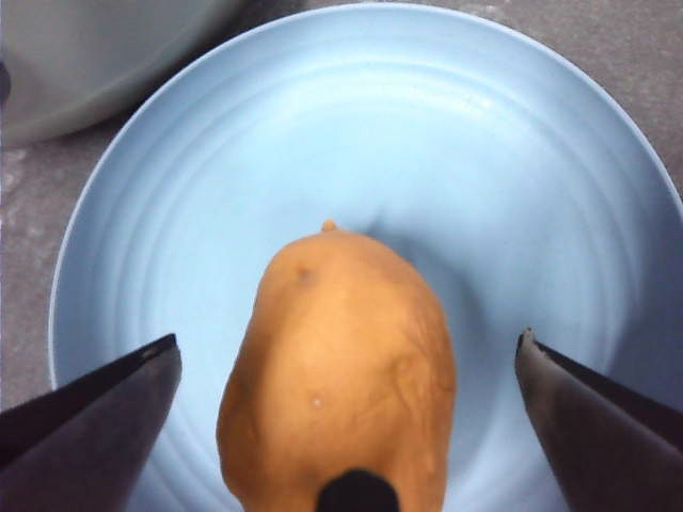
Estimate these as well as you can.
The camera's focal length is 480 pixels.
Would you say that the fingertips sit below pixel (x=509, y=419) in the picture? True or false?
false
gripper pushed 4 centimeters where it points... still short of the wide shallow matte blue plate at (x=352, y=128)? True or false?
true
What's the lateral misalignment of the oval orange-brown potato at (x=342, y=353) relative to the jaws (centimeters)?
left 0.2 centimeters
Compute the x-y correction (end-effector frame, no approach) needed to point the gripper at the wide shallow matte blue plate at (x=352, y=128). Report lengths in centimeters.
right 0.1 centimeters, up 5.1 centimeters
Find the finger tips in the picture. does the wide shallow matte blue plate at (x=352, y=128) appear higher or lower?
higher
